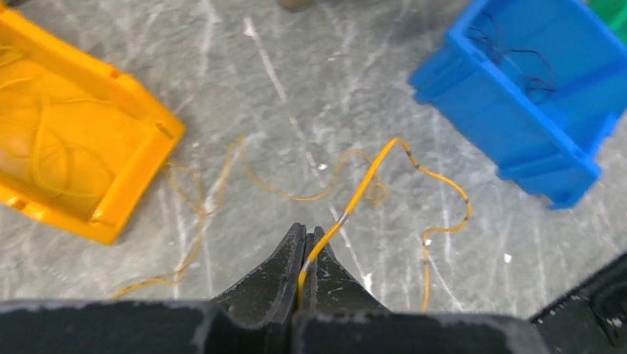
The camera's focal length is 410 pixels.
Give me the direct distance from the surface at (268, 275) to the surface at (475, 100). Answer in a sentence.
The distance is about 376 millimetres.
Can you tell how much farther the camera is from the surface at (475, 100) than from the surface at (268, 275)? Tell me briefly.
Around 317 millimetres, I think.
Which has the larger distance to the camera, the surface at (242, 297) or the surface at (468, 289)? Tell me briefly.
Probably the surface at (468, 289).
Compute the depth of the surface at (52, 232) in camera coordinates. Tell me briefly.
352 millimetres from the camera.
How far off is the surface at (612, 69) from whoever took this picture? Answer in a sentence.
Its depth is about 438 millimetres.
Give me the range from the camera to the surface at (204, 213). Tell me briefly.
Estimated at 387 millimetres.
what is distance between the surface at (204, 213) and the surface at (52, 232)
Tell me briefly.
roughly 126 millimetres
